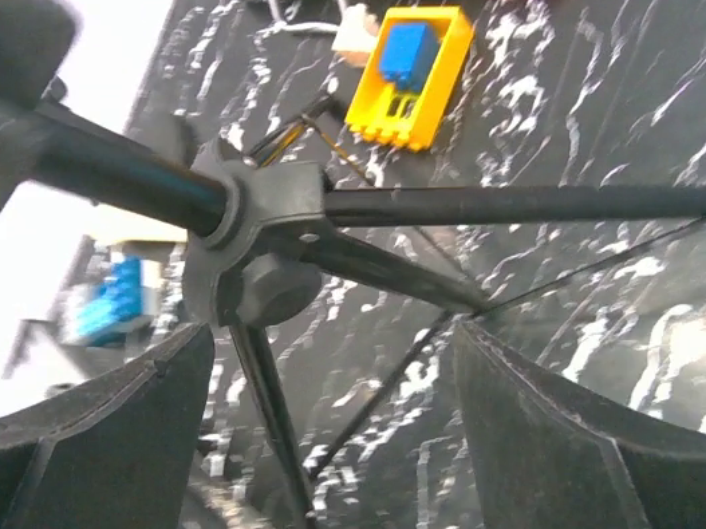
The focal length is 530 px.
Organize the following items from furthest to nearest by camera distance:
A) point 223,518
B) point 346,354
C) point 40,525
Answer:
point 223,518 > point 346,354 > point 40,525

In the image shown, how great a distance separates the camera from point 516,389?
0.10m

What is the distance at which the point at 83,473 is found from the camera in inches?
2.89

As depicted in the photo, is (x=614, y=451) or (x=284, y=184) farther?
(x=284, y=184)

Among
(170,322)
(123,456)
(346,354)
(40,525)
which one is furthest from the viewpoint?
(170,322)

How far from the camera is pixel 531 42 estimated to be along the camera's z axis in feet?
1.24

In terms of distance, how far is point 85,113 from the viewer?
70.1 cm

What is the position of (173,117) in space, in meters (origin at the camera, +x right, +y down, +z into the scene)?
(-0.210, -0.172, 0.607)

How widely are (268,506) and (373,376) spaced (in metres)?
0.14

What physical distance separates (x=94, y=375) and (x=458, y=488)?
18.45 inches

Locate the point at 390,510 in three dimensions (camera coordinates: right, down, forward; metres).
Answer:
(0.026, 0.171, 0.363)

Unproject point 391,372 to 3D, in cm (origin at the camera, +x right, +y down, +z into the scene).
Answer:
(2.8, 7.9, 38.6)

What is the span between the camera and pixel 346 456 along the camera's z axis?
0.39m

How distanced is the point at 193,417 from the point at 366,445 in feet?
0.91

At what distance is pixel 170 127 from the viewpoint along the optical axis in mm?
598

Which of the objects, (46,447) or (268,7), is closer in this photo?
(46,447)

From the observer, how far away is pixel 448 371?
36.1cm

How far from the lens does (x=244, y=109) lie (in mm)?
553

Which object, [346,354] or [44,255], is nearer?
[346,354]

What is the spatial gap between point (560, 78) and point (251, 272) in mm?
294

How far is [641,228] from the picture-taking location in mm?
312

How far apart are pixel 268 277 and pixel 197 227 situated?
27 mm

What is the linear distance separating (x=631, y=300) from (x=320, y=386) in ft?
0.76
